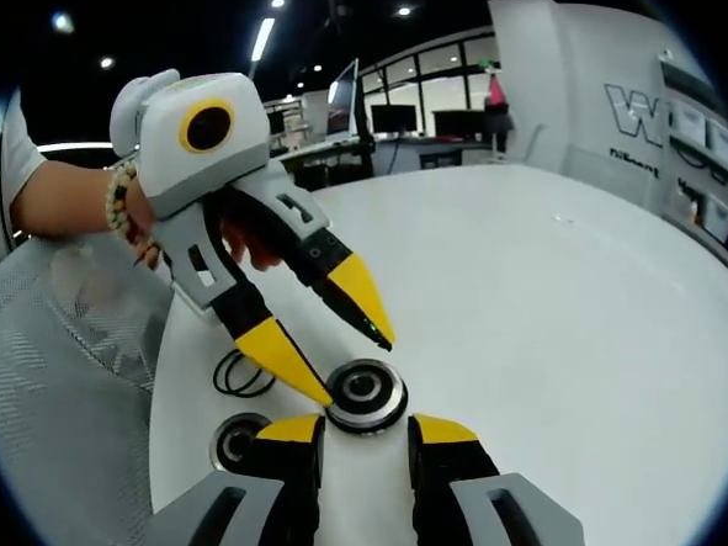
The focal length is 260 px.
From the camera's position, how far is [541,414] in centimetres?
10.5

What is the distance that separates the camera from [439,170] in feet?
2.38

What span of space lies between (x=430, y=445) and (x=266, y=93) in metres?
5.26

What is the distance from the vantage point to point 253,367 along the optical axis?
0.539 feet

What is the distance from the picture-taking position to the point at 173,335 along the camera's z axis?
0.20 m

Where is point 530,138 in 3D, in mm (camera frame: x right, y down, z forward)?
(1310, -1092, 1556)

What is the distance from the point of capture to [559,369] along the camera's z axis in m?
0.13

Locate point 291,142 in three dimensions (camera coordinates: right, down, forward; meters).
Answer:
(-1.119, -2.029, 3.553)

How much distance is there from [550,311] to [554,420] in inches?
4.09

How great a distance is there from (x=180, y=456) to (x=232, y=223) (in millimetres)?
156

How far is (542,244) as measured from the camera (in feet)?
0.90

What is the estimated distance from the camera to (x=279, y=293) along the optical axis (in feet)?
0.79

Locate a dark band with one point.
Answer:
(400, 406)

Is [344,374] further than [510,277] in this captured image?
No

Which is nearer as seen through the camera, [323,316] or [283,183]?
[283,183]

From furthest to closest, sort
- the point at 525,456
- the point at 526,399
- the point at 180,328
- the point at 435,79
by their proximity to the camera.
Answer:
the point at 435,79 > the point at 180,328 > the point at 526,399 > the point at 525,456

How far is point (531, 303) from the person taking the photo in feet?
0.61

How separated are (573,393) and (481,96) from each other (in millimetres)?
3477
